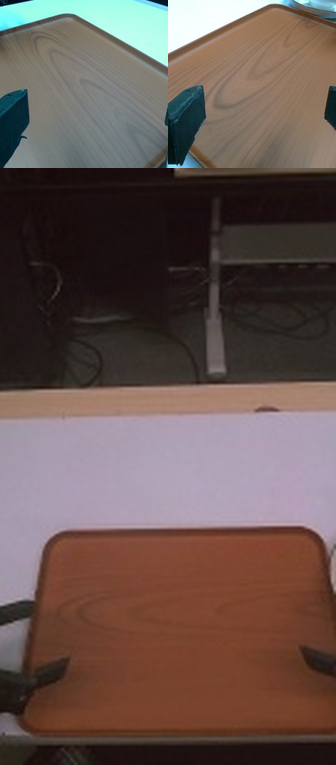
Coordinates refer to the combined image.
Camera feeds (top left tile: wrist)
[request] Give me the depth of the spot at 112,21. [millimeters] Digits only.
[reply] 393
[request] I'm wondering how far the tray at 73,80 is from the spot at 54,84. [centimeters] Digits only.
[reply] 3.1
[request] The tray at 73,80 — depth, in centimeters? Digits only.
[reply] 23.9
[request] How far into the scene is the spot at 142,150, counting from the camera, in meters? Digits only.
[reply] 0.160
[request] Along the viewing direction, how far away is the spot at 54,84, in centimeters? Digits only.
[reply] 23.5
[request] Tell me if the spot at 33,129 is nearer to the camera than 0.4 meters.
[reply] yes
